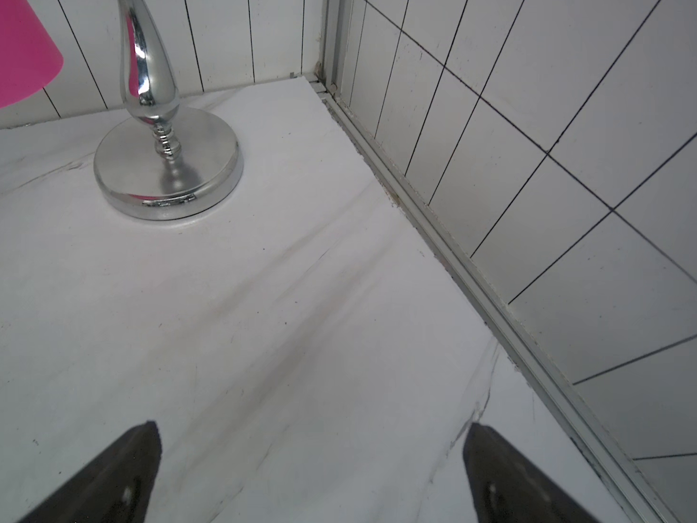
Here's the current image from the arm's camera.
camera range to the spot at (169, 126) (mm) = 296
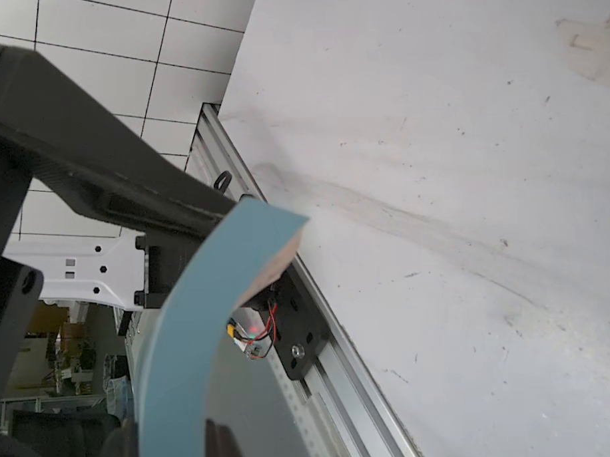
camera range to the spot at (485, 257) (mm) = 316
